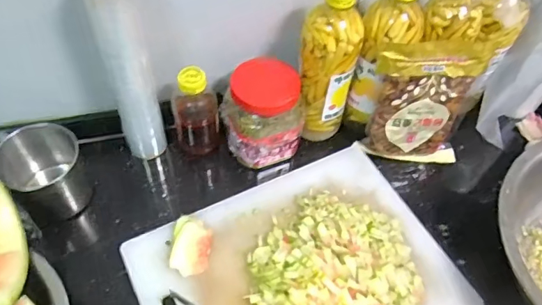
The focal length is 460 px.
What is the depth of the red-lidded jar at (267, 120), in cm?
67.9
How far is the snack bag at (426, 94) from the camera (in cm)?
68.3
